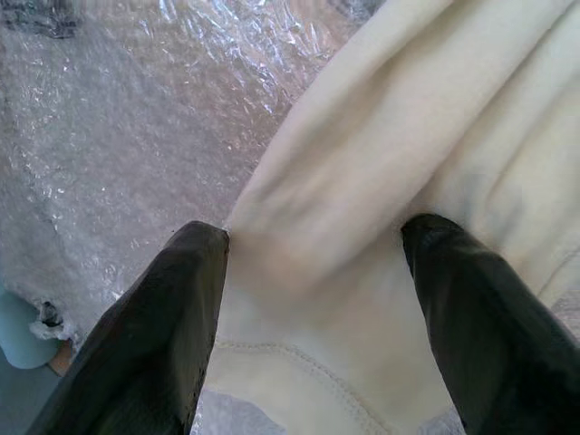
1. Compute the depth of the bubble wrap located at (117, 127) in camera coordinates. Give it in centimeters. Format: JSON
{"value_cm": 13}
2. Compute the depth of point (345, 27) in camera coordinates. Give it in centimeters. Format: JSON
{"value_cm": 8}
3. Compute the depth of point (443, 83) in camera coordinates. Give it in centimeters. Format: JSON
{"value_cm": 8}
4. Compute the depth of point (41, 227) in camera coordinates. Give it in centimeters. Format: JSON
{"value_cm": 20}
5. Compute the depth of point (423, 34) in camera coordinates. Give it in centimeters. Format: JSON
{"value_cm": 8}
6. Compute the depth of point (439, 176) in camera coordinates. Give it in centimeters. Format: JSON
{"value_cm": 9}
